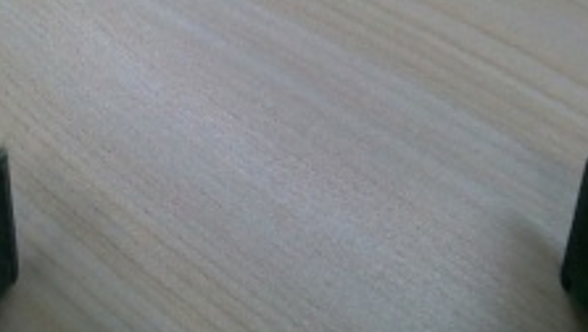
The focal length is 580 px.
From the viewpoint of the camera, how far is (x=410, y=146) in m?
0.112

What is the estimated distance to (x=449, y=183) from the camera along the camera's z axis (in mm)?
109

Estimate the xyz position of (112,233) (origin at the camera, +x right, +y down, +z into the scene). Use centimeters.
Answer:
(-3.2, 1.2, 9.9)

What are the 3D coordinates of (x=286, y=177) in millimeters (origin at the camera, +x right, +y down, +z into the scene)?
(-2, 2, 107)

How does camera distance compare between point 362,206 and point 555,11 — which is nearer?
point 362,206

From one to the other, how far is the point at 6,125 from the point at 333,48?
67 millimetres

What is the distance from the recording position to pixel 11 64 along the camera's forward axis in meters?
0.111

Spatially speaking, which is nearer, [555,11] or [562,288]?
[562,288]

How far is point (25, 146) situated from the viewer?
0.104 meters

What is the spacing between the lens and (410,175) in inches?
4.30

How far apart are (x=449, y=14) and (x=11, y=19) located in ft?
0.308

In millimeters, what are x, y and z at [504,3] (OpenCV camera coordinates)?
(45, -35, 128)

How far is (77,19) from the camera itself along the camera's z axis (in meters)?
0.116

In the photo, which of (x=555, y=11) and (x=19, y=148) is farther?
(x=555, y=11)

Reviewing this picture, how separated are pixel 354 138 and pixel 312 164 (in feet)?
0.033

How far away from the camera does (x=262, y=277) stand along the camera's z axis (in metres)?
0.099

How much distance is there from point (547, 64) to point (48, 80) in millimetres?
102

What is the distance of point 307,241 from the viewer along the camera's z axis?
0.102 metres

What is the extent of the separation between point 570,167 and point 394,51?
1.56 inches

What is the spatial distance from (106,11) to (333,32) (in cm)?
4.9

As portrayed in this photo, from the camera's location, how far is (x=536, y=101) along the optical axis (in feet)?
0.388
